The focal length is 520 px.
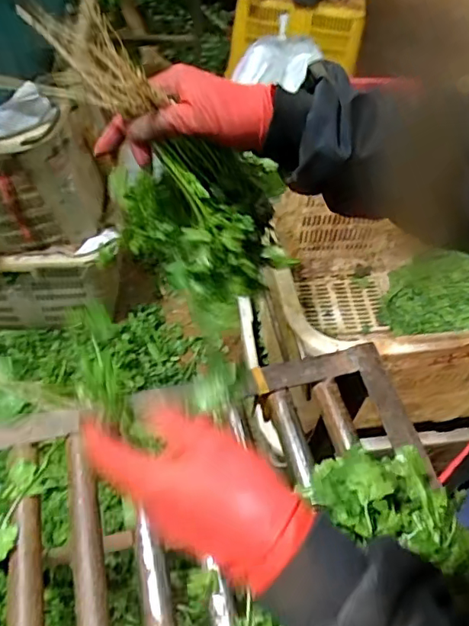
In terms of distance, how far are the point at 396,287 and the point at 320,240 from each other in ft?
0.65

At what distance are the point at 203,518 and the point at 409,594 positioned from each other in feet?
0.34

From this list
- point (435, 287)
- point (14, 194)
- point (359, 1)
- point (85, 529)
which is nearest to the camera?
point (85, 529)

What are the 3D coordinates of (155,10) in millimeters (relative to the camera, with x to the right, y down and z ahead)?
(-380, -1449, 2441)

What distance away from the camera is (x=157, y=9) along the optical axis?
2.46 m

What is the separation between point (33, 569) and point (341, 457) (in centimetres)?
25.8

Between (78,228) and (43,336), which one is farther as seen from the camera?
(43,336)

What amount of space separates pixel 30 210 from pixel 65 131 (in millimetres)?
182

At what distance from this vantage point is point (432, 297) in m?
1.10

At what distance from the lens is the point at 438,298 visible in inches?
43.30

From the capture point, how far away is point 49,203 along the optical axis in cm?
106.2

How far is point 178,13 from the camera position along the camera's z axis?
2.49m

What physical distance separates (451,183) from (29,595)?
446mm

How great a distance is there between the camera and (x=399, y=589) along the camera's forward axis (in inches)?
9.57

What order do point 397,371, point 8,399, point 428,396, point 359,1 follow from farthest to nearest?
point 359,1 > point 8,399 > point 428,396 > point 397,371

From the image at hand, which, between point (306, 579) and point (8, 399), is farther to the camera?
point (8, 399)

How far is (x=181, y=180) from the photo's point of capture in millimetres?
416

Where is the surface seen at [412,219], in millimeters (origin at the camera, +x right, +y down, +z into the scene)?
(153, -81, 442)

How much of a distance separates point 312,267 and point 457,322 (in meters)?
0.32

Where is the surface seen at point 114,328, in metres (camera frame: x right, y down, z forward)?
(-0.316, 0.039, 1.378)

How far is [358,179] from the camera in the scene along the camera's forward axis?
0.40 m

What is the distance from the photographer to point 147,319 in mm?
1435

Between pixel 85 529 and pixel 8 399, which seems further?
pixel 8 399
